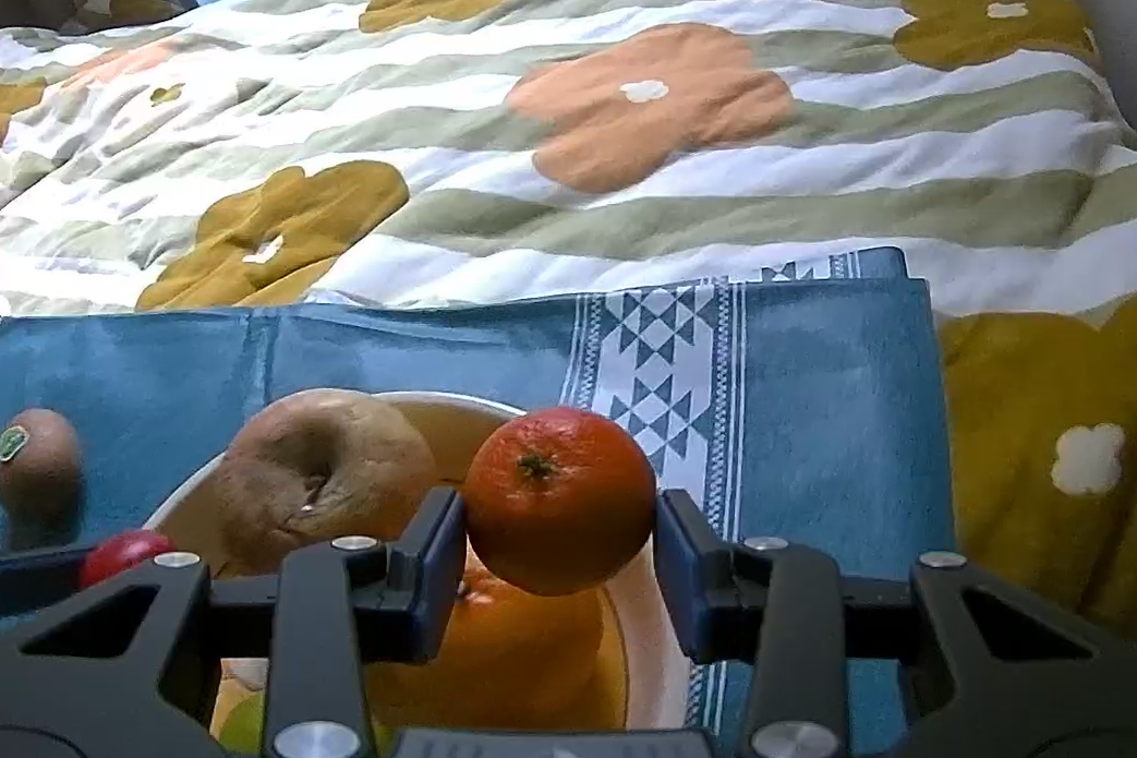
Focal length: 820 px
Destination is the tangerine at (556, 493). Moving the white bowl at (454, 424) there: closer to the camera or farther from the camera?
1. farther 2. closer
2.
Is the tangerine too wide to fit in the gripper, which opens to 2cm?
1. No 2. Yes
2.
